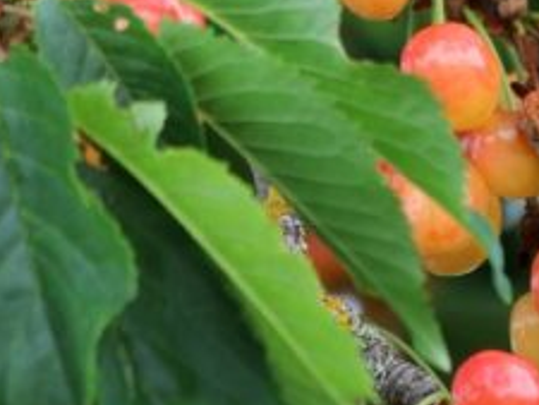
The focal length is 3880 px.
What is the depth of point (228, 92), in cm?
59.9
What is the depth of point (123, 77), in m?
0.592
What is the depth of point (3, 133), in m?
0.571
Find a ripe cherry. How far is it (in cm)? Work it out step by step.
Pixel: (456, 70)
Opposite edges: (422, 27), (489, 118)
Apparent size = sqrt((489 - 422)^2 + (118 - 27)^2) = 113 px
Actual size ≈ 2.2 cm
Depth = focal length * actual size / apparent size = 3880 * 2.2 / 113 = 75.5 cm
